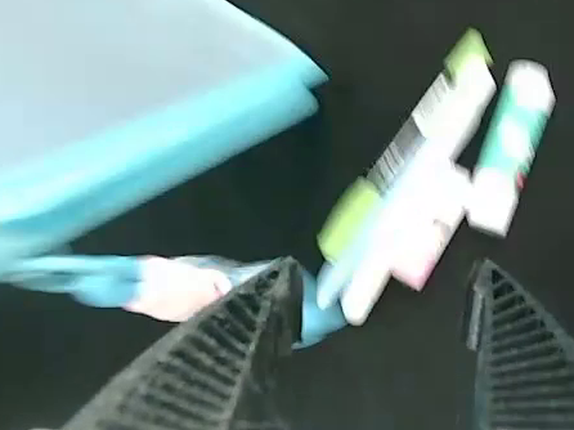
Check the length of the green-and-white glue stick near (525, 98). -> 9.3 centimetres
From where this photo was taken, how far away is the green-and-white glue stick near (525, 98)? -> 30.4 centimetres
gripper aperture needed for the green-and-white glue stick near (525, 98)? -> 2.6 centimetres
